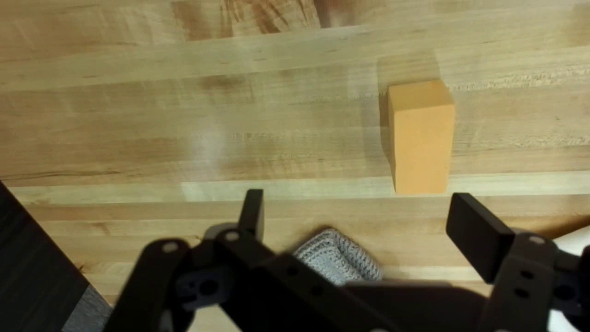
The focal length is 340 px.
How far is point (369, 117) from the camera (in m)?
0.259
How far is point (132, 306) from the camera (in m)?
0.083
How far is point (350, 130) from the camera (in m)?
0.268
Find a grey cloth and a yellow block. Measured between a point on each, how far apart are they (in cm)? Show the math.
Grey cloth: at (339, 259), depth ≈ 31.9 cm
Yellow block: at (421, 100), depth ≈ 21.7 cm
Difference across the image ≈ 13.6 cm
Depth difference = 31.9 - 21.7 = 10.2 cm
Distance = √(difference across the image² + depth difference²) = √(13.6² + 10.2²) = 17.0 cm
